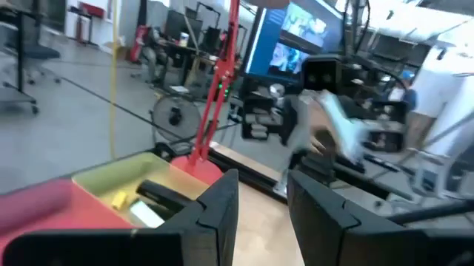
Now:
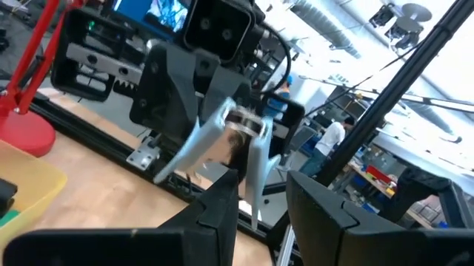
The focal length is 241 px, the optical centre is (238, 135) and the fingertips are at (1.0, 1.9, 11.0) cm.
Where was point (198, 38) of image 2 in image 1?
[311, 86]
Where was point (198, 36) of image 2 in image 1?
[310, 85]
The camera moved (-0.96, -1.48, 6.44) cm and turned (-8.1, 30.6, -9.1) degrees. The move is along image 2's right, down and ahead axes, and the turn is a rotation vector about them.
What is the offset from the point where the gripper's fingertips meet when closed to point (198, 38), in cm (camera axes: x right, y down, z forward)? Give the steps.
Same point in image 1: (311, 86)
Lens distortion: too large to triangulate
Depth by eye ≈ 19.6 cm
Right of the camera = (x - centre x) · depth / focal length = (198 - 238) · 19.6 / 241 = -3.3 cm
Down from the camera = (y - centre y) · depth / focal length = (38 - 135) · 19.6 / 241 = -7.9 cm
Offset = (right, down, depth) - fingertips = (-3.3, -7.9, 19.6) - (1.0, 1.9, 11.0) = (-4.3, -9.8, 8.6) cm
Would closing now pinch that exact spot? no
